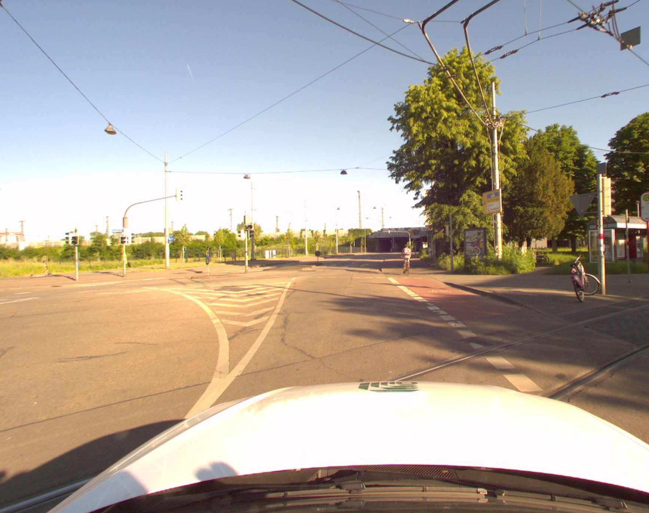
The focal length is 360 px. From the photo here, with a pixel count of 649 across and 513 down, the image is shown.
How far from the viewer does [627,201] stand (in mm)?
30917

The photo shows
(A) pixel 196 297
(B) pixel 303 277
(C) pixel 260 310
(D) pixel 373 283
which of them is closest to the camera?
(C) pixel 260 310

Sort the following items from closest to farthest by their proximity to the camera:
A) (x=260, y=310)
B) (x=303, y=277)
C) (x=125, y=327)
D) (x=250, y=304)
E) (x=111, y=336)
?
1. (x=111, y=336)
2. (x=125, y=327)
3. (x=260, y=310)
4. (x=250, y=304)
5. (x=303, y=277)

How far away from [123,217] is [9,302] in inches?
657

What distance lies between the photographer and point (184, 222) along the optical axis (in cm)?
5596

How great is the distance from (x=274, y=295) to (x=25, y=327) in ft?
18.9

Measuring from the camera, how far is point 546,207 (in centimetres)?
2335

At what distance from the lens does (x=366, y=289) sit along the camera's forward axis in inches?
530

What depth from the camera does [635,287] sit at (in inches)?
394

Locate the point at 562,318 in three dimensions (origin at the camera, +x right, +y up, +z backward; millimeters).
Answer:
(4943, -1290, -6816)

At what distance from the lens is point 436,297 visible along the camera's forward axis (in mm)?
10621

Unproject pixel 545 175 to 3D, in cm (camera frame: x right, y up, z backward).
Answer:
(1550, 560, -2295)

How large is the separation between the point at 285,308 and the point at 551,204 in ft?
71.9

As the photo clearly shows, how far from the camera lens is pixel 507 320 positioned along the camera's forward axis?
22.8ft

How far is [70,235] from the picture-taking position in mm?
26535

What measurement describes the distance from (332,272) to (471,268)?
371 inches

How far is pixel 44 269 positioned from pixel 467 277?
36.1m

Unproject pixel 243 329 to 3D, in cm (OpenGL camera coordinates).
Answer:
(-151, -139, -743)

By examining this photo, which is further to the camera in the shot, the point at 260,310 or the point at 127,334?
the point at 260,310

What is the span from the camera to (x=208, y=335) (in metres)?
7.08

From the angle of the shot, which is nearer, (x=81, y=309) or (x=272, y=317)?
(x=272, y=317)

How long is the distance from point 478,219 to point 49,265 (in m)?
37.5

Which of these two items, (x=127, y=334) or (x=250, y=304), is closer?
(x=127, y=334)
